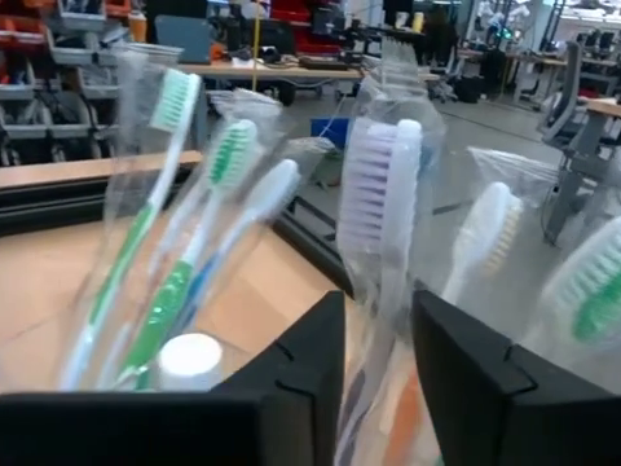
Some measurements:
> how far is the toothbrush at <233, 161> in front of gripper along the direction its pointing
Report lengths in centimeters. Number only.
6.6
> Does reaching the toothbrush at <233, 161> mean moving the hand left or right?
left
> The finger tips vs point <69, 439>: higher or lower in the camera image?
higher
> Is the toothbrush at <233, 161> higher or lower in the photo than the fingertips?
higher
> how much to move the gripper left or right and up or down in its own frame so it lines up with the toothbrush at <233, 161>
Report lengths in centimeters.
left: 5.1; up: 2.6
